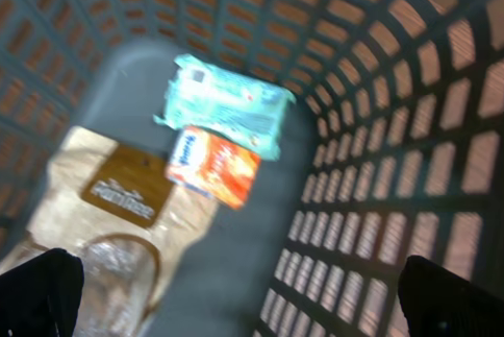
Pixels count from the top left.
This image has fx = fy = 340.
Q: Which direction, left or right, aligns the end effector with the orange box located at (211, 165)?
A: left
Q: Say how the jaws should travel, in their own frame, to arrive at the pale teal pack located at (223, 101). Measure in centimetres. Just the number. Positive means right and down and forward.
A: (-1.3, 2.9, 23.9)
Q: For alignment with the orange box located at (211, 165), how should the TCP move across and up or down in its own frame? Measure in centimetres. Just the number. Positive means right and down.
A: (-2.3, 7.5)
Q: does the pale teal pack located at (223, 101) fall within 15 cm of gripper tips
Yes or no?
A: no
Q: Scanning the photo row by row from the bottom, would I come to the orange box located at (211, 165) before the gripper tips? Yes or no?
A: no
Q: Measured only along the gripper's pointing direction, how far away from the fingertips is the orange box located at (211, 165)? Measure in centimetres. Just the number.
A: 19.7
